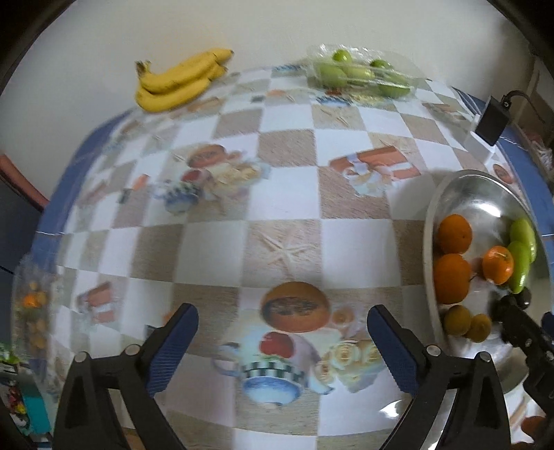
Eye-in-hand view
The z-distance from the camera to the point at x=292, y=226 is 18.6 cm.
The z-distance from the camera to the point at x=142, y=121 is 32.5 cm.
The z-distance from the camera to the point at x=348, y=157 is 20.8 cm.
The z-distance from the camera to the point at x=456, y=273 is 11.7 cm.
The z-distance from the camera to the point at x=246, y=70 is 34.4 cm.
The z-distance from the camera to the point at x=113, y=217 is 22.7 cm.
